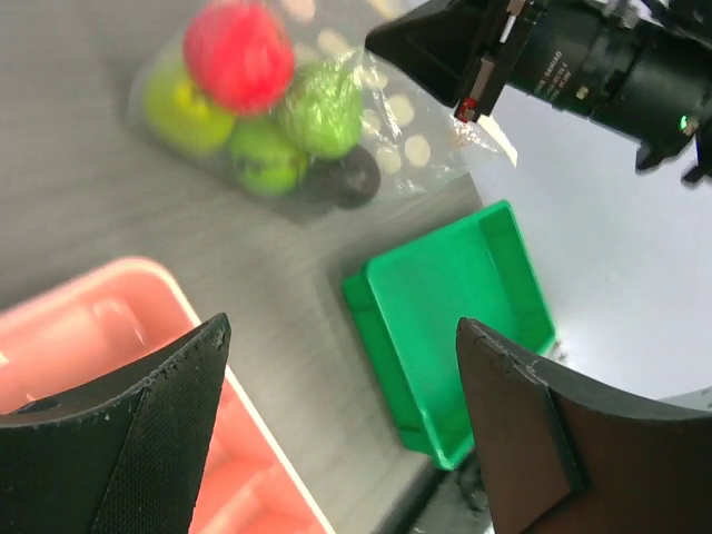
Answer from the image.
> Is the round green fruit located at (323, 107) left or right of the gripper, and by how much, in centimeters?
left 2.2 centimeters
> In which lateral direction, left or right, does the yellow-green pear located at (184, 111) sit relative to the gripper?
left
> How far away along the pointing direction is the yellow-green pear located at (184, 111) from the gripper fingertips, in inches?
8.9 inches
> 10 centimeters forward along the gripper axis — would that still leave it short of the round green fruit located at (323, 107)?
yes
